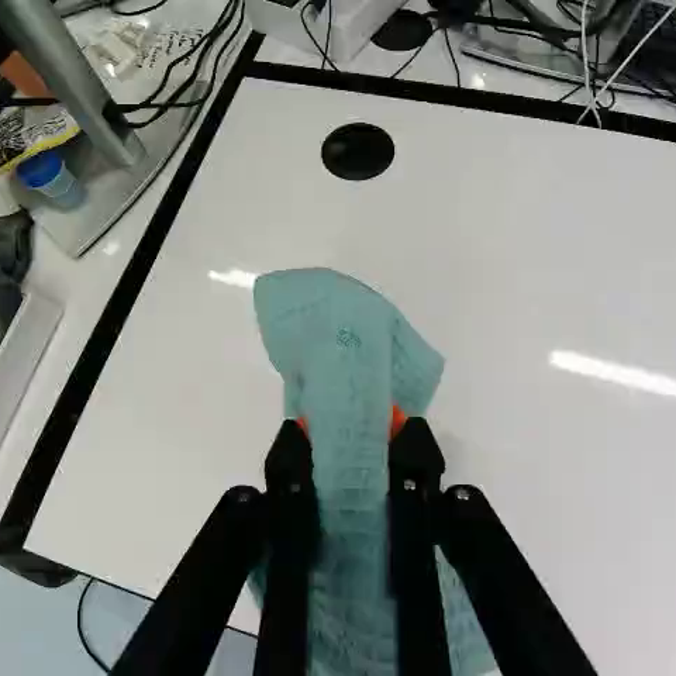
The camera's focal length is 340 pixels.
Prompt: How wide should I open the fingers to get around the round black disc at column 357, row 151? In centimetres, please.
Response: 8.8 cm

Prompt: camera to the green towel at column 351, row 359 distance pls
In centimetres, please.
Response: 12.5 cm

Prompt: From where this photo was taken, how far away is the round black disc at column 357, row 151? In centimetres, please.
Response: 40.8 cm

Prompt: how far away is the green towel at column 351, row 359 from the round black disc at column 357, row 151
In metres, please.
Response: 0.376 m

